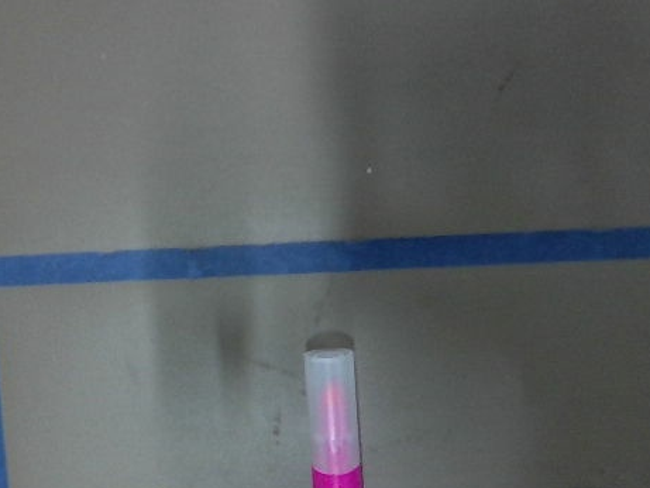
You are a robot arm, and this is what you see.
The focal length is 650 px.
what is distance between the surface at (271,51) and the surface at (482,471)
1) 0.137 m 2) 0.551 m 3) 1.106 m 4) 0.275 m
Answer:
1
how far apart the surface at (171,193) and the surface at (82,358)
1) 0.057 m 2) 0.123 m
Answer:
1
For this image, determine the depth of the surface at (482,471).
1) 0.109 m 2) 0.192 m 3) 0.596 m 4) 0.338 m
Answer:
2
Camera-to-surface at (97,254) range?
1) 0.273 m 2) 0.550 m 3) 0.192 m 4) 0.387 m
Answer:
3
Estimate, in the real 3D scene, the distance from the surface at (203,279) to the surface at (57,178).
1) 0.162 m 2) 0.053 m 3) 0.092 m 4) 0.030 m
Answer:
2
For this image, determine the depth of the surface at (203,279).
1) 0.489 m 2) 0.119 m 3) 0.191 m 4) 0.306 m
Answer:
3
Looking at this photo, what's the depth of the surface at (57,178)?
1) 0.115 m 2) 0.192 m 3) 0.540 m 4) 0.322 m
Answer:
2
